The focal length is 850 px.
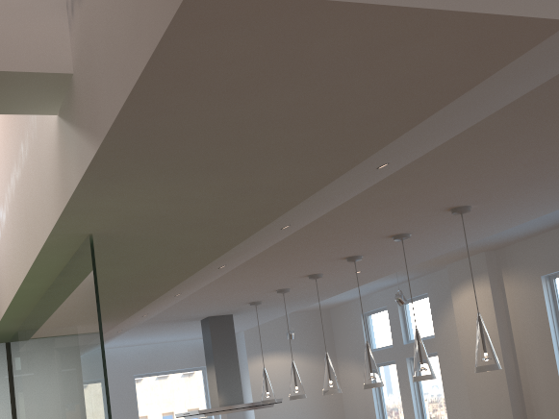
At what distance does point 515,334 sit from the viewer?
26.6 ft

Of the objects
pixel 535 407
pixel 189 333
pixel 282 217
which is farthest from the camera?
pixel 189 333

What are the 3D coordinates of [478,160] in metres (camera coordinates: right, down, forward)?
(0.95, -0.23, 4.04)

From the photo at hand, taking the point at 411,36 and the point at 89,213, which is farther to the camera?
the point at 89,213

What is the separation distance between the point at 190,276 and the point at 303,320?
7.21m

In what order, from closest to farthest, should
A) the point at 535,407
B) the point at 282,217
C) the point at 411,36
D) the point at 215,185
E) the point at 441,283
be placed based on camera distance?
the point at 411,36 < the point at 215,185 < the point at 282,217 < the point at 535,407 < the point at 441,283

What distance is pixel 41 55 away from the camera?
8.49ft

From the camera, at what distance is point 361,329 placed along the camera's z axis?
11034 mm

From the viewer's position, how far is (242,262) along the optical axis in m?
5.94

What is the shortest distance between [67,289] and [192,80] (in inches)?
84.0

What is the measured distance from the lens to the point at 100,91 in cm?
227

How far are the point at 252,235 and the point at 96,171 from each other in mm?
1345

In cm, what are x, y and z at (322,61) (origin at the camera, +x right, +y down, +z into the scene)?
(10, -33, 193)

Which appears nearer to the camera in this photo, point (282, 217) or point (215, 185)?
point (215, 185)

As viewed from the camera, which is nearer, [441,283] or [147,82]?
[147,82]

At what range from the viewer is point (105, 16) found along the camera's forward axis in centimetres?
217

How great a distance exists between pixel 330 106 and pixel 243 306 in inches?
253

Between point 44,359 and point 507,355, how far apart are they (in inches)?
195

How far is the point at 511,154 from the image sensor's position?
4.00 m

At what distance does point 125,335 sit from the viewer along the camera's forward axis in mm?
9771

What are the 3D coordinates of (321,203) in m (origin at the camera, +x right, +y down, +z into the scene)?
(0.19, -0.03, 3.81)

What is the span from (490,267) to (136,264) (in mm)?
5065

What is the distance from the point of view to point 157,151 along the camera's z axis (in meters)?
2.42
